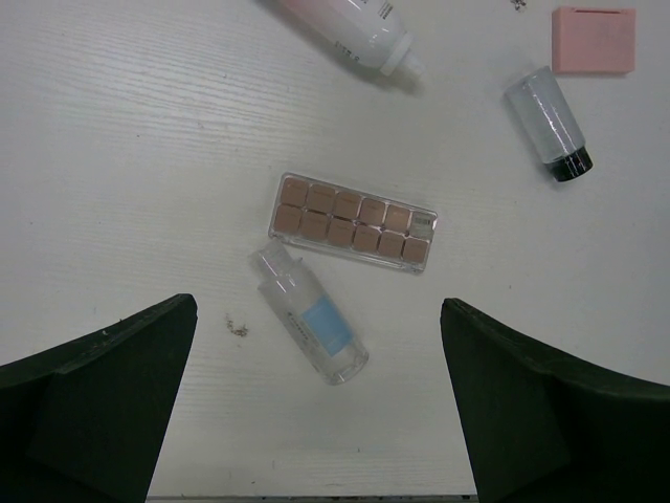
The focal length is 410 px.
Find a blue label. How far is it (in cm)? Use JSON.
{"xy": [321, 316], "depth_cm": 29.0}
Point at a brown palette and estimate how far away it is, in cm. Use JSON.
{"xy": [319, 215], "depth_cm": 31.2}
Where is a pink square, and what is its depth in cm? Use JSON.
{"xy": [592, 39], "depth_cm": 34.7}
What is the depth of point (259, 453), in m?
0.33
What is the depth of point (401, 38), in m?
0.28
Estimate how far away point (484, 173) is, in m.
0.34
